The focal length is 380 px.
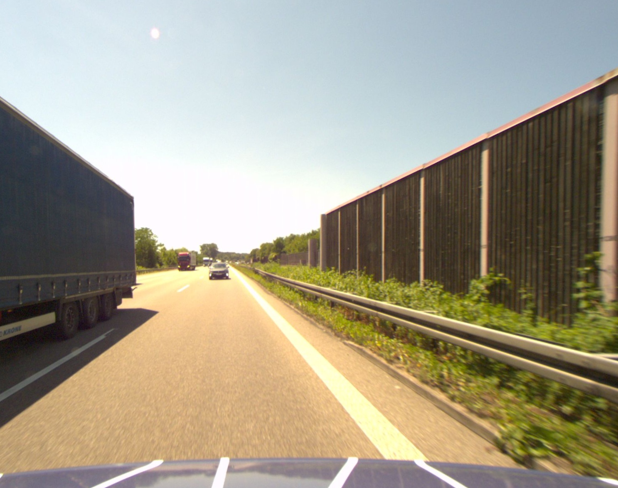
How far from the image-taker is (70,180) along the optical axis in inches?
284

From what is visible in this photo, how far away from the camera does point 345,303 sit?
8.60 metres

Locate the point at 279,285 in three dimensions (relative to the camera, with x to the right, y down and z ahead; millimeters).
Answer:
(-1770, 2211, 19872)

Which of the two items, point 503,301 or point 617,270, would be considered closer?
point 617,270

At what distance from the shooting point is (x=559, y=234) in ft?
18.3

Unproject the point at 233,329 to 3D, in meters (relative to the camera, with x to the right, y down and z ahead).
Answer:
(-1.93, 2.12, 9.08)

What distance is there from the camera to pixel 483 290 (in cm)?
677

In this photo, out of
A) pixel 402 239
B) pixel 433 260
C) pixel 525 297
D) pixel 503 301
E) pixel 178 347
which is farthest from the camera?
pixel 402 239

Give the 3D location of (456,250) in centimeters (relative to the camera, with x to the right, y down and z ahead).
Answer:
(253, 15, 766)

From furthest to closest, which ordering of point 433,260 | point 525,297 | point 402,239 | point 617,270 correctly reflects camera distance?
1. point 402,239
2. point 433,260
3. point 525,297
4. point 617,270

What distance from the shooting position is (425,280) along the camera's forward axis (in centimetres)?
876

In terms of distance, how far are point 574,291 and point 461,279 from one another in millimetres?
2205

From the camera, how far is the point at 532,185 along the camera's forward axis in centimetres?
598

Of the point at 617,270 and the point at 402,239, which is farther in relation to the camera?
the point at 402,239

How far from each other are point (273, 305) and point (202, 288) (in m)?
10.5

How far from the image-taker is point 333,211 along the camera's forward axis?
1531 cm

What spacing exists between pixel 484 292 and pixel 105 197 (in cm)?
896

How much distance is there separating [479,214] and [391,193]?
3.48 metres

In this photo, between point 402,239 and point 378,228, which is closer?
point 402,239

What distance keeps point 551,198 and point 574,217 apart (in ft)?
1.42

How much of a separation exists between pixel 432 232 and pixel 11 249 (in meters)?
7.70

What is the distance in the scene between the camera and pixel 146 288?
76.3ft

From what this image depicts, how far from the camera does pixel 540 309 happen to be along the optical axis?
580cm
